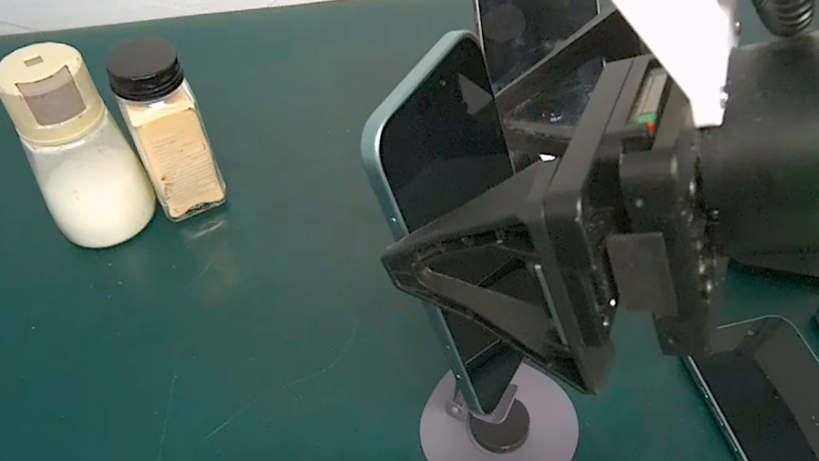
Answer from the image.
The physical width of the spice jar near (80, 156) comes out to 0.054 metres.
The estimated depth of the phone stand near (501, 458) from the camera is 0.334 metres.
